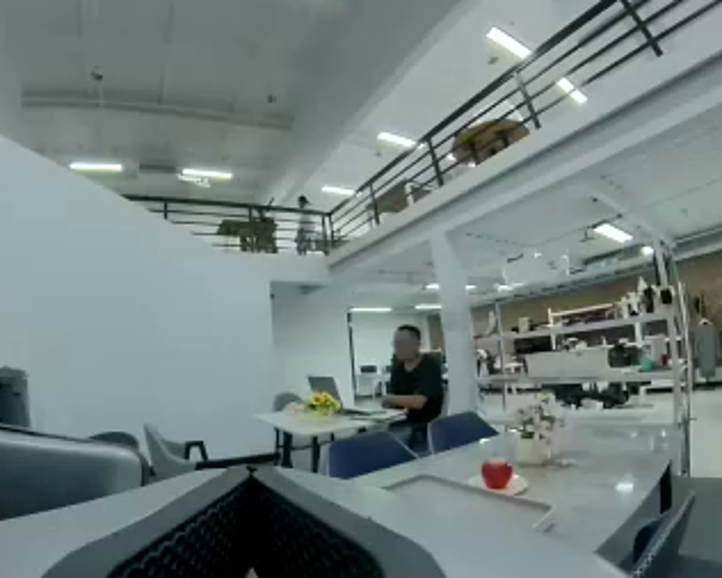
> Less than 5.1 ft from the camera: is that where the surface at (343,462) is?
Yes.
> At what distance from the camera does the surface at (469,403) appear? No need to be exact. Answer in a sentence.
I'd estimate 12 ft.
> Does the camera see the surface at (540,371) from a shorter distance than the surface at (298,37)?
Yes.
